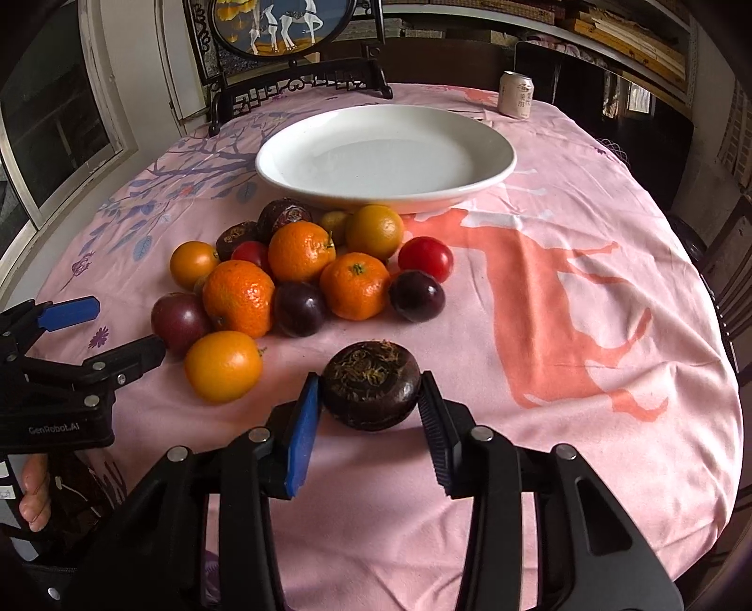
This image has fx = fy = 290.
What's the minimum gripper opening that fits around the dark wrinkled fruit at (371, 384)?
Around 37 millimetres across.
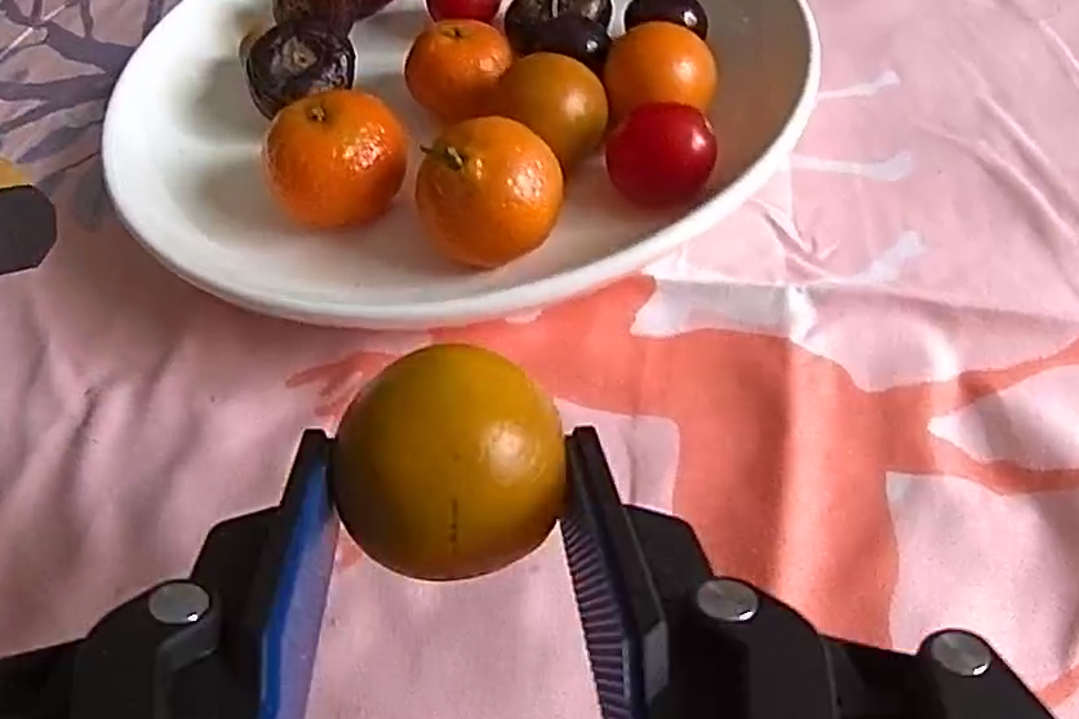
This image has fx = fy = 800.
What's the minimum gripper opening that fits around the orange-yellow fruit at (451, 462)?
Around 33 millimetres across.
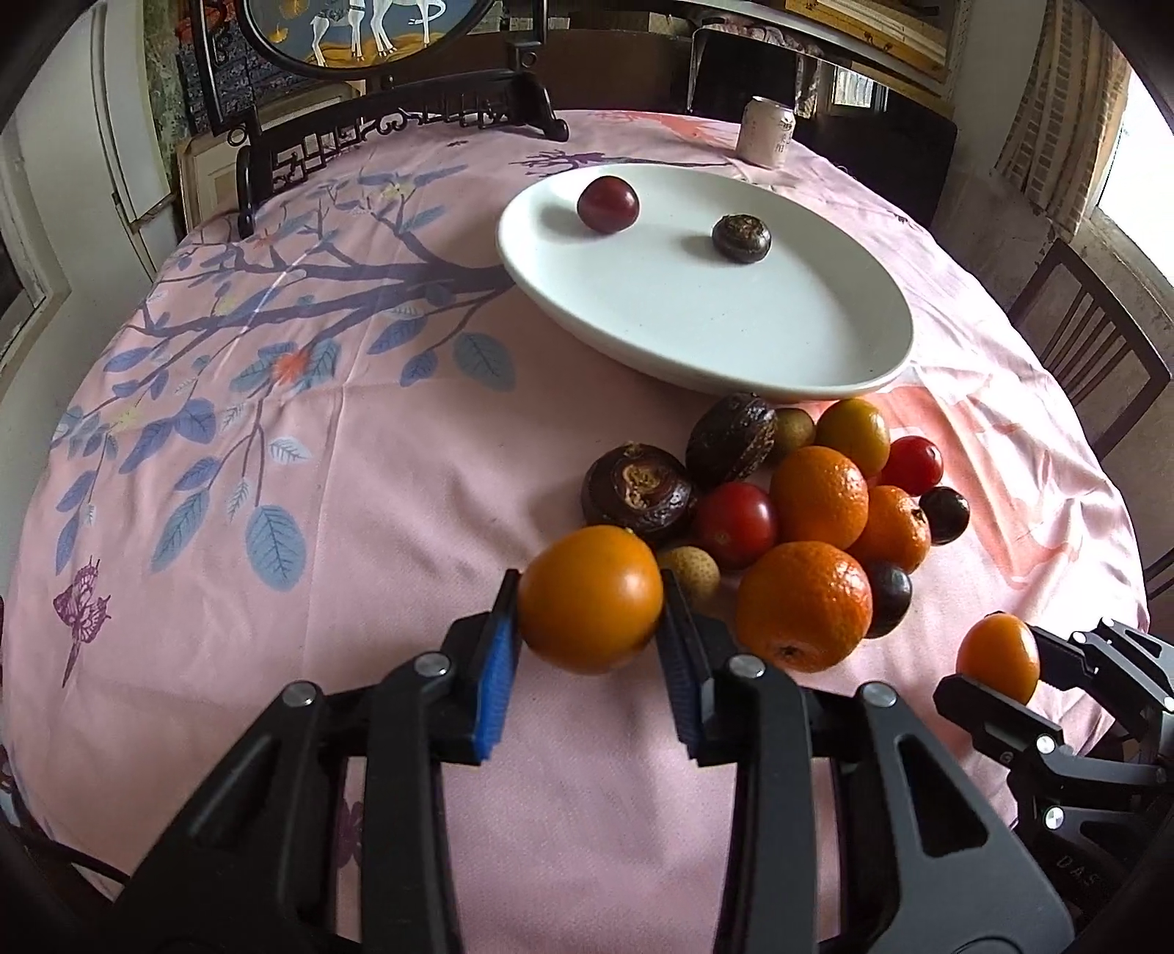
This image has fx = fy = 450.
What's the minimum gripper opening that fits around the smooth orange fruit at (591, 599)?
Around 36 millimetres across.
